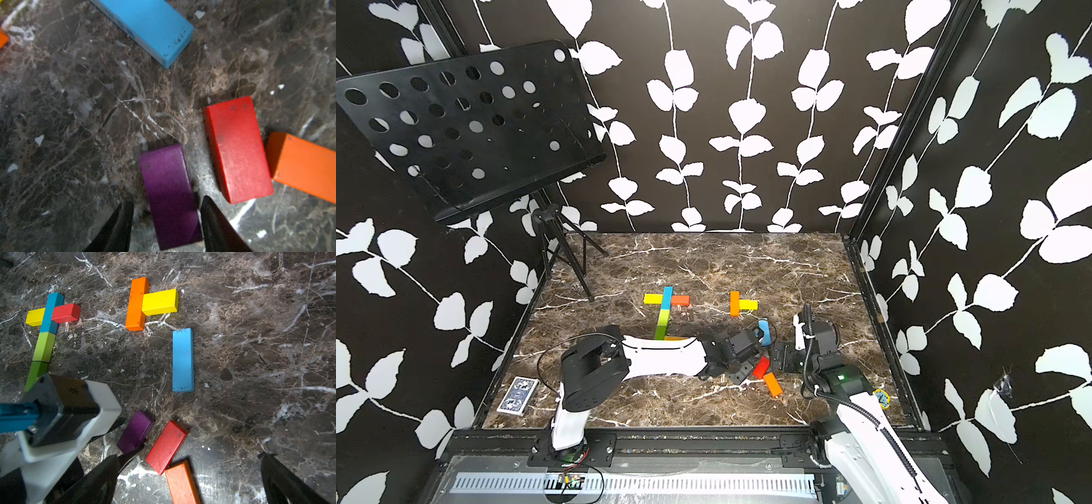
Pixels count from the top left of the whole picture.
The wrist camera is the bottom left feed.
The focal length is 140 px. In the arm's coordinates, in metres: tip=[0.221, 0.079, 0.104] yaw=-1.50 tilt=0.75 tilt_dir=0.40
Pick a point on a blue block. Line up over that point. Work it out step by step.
Blue block: at (183, 360)
Going straight down, the gripper lands at: (209, 440)
Gap right in the picture: about -0.032 m
Gap up in the picture: about 0.102 m
Picture right, in the arm's axes = (cos(yaw), sin(yaw)) = (cos(-1.50), sin(-1.50)) = (0.071, -0.997)
Picture up, in the arm's axes = (-sin(yaw), cos(yaw)) = (0.997, 0.071)
Move = gap right * picture right + gap up * picture up = -0.032 * (0.071, -0.997) + 0.102 * (0.997, 0.071) = (0.099, 0.039) m
New position = tip + move = (0.221, 0.079) + (0.099, 0.039) = (0.320, 0.118) m
Distance to move = sqrt(0.099^2 + 0.039^2) = 0.106 m
Lined up to begin with (within 0.02 m)? 0.106 >= 0.02, so no
